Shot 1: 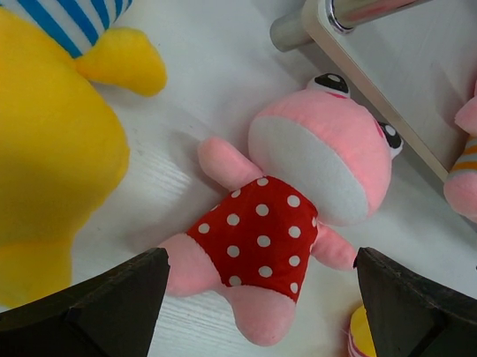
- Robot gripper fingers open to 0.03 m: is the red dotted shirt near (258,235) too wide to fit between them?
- yes
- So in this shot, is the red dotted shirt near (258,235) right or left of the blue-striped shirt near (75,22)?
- right
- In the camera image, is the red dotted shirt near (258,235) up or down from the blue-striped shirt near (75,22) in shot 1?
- down
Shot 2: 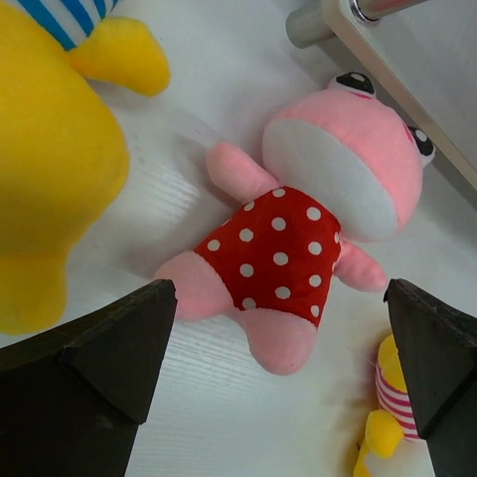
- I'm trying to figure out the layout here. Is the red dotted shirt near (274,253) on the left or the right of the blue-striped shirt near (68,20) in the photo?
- right
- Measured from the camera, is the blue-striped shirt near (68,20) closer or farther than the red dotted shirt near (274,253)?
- closer
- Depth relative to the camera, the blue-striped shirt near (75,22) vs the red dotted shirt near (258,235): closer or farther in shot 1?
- closer
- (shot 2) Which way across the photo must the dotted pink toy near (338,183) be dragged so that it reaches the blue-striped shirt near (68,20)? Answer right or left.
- left
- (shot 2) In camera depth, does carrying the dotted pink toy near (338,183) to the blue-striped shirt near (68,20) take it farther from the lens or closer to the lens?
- closer
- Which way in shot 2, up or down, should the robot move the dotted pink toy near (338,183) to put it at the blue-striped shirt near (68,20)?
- up
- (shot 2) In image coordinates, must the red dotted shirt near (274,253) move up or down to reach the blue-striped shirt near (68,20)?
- up
